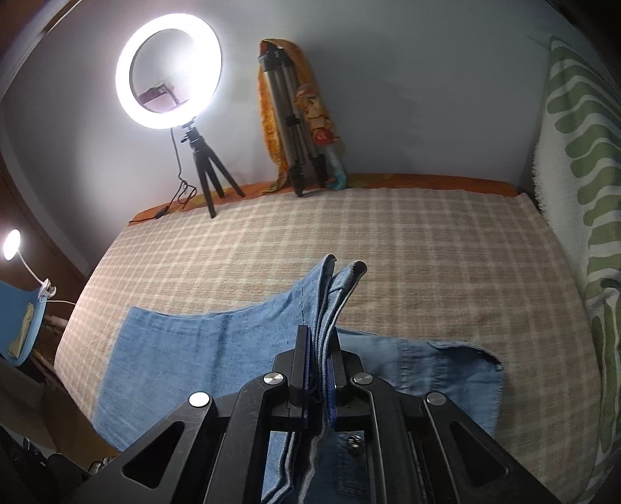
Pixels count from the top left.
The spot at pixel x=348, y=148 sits 445 mm from the camera.
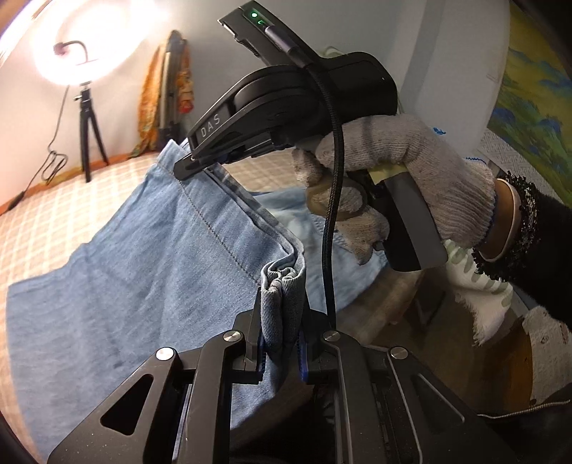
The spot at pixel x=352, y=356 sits 65 mm from the camera.
